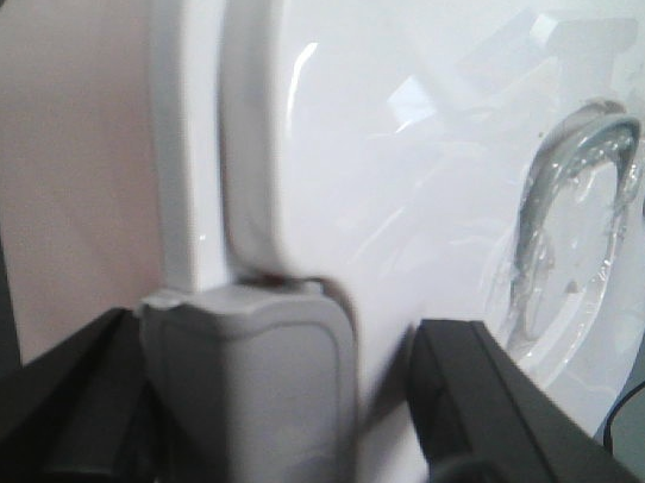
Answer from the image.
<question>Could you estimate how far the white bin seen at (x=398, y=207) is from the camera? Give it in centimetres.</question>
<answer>11.1 centimetres</answer>
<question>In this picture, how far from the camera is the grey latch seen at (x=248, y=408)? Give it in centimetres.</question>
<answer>8.4 centimetres</answer>
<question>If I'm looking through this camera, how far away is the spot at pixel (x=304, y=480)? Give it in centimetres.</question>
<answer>9.8 centimetres</answer>
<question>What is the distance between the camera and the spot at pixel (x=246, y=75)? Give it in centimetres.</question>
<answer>8.0 centimetres</answer>
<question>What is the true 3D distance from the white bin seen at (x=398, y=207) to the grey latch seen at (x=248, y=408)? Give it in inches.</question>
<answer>1.9 inches</answer>
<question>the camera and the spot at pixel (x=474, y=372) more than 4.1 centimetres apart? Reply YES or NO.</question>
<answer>YES</answer>
